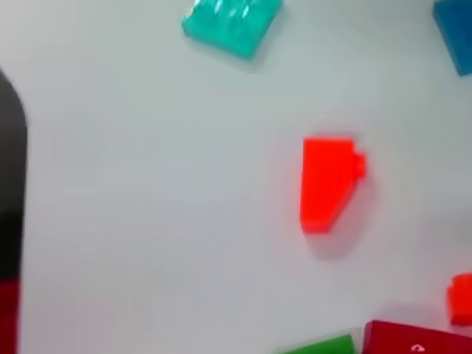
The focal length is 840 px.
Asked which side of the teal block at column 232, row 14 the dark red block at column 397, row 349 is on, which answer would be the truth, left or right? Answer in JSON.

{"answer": "right"}

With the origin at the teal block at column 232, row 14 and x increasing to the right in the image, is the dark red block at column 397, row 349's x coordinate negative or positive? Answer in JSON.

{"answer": "positive"}

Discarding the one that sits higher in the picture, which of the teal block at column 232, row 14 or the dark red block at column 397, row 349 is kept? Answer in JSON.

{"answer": "the dark red block"}

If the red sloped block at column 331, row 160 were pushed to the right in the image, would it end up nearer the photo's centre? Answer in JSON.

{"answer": "no"}

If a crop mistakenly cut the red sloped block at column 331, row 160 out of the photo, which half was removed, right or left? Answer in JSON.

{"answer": "right"}

